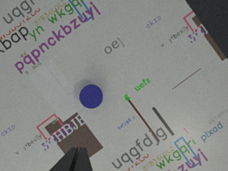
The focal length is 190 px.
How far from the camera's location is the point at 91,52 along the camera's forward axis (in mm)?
380

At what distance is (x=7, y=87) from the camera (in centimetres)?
37.2

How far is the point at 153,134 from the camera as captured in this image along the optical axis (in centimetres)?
40.0

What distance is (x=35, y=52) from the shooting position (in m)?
0.372

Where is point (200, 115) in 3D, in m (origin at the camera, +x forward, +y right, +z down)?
(0.405, 0.170, 0.058)

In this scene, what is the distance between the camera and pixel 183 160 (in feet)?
1.340

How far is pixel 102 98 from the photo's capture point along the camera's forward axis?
0.366 metres

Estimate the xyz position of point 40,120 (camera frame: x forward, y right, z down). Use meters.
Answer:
(0.382, -0.149, 0.071)

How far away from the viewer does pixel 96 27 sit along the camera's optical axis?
37.8 cm

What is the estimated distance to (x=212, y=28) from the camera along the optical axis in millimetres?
1061

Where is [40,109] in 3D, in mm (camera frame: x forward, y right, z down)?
(380, -147, 49)

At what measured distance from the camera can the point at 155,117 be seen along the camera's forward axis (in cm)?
39.8
